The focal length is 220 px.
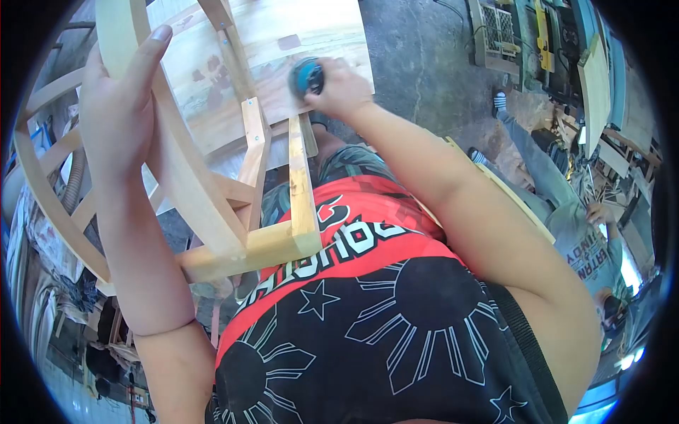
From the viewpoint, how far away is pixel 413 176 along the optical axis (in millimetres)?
308

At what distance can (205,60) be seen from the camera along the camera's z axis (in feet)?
1.083

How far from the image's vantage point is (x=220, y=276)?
0.242 metres

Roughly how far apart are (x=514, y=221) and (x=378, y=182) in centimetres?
31.2

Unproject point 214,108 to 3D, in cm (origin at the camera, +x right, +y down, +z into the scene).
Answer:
(-28.7, -26.5, 41.8)

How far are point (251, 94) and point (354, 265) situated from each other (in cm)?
45.7

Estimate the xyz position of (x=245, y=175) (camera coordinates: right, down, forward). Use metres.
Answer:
(-0.144, -0.072, 0.329)

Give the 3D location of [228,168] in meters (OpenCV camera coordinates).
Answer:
(-0.324, -0.156, 0.604)

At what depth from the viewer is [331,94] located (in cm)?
35.2

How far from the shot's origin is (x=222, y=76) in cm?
37.6

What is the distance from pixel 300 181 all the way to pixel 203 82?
38.1 cm

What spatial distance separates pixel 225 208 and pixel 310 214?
3.54 inches

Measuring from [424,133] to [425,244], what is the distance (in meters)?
0.185

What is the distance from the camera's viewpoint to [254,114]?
1.369ft

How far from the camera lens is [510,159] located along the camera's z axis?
54.87 inches

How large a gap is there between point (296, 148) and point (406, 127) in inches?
7.22

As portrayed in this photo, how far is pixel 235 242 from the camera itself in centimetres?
20.7

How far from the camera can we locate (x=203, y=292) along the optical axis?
1.230 m
